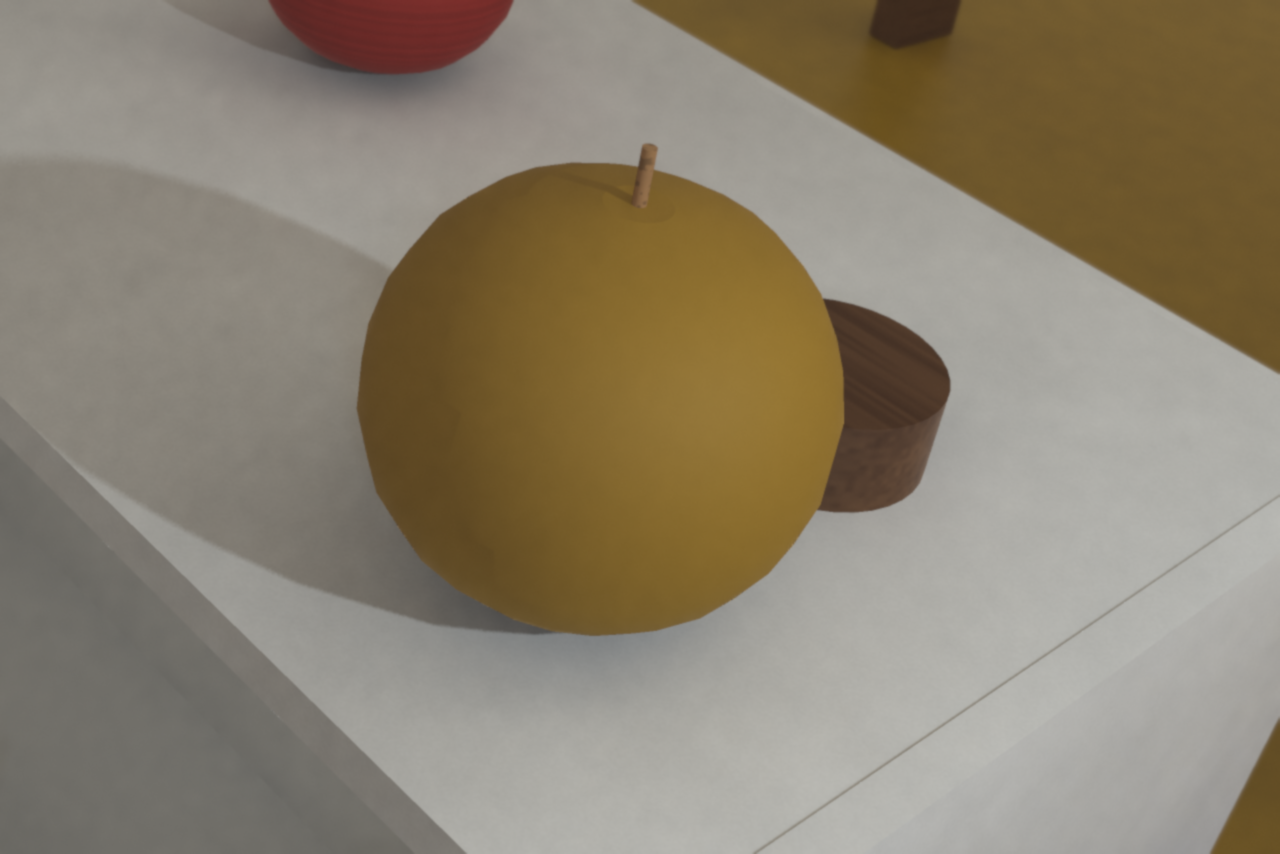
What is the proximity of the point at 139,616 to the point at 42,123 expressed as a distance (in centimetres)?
14.7

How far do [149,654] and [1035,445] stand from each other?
259mm

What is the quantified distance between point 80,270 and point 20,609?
173mm

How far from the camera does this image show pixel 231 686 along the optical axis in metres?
0.492

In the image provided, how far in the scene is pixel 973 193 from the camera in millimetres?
2670

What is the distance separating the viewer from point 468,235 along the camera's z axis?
29.6cm

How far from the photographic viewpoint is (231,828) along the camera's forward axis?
48.1 centimetres

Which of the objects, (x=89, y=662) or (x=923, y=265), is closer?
(x=923, y=265)

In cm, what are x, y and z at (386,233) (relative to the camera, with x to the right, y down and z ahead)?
(-5.7, -4.4, 42.5)

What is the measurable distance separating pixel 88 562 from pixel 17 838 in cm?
9.1

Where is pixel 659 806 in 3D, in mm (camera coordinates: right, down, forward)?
(3, 60, 298)

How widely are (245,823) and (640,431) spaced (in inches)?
9.79

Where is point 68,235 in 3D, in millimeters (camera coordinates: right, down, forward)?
(-123, -41, 402)

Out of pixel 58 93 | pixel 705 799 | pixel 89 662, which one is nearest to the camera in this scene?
pixel 705 799

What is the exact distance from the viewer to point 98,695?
0.510 metres

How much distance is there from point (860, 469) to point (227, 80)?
206mm

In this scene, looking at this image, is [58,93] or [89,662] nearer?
[58,93]

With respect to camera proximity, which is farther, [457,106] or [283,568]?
[457,106]

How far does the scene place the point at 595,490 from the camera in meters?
0.282

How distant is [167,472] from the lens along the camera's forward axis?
1.128 feet

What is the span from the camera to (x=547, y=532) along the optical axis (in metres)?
0.286

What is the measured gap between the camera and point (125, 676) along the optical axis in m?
0.518

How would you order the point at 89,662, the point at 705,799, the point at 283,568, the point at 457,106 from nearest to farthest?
the point at 705,799 < the point at 283,568 < the point at 457,106 < the point at 89,662
